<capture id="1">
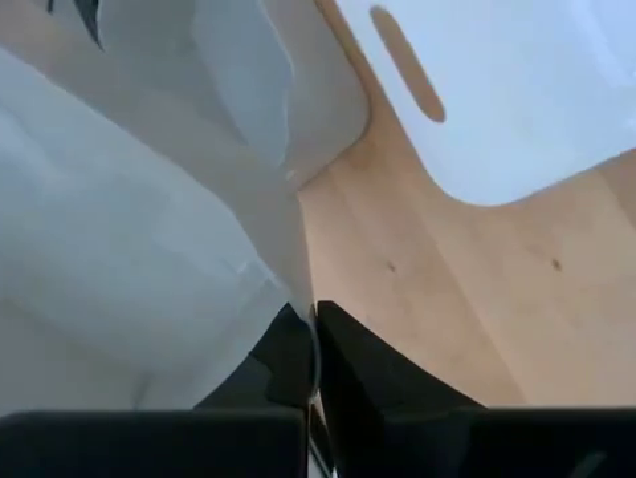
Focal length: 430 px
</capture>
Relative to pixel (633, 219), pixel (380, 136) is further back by 79 mm.
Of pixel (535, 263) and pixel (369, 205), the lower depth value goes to pixel (535, 263).
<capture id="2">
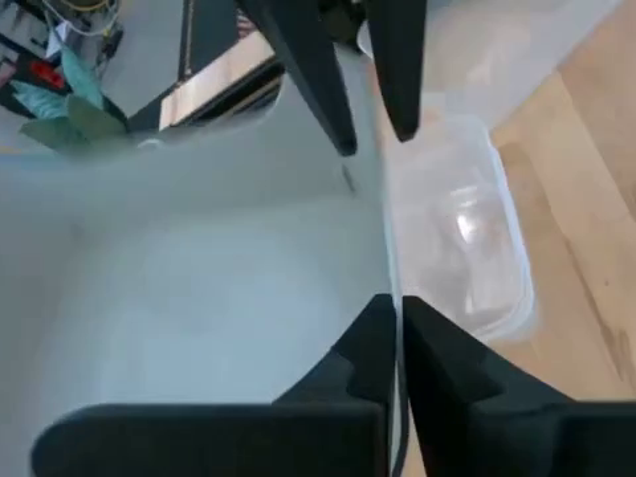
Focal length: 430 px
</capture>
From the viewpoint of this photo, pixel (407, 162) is 400 mm away.
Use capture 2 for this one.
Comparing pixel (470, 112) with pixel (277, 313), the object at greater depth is pixel (470, 112).
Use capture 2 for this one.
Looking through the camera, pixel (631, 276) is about 260 mm away.
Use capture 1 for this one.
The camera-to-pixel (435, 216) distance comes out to 271 mm.
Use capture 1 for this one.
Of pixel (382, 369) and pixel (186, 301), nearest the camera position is pixel (382, 369).
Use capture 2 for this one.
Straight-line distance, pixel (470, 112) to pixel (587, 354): 228 mm.
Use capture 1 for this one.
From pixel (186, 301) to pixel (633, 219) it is 197 mm.
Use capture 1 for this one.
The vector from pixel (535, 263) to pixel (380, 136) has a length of 117 mm.
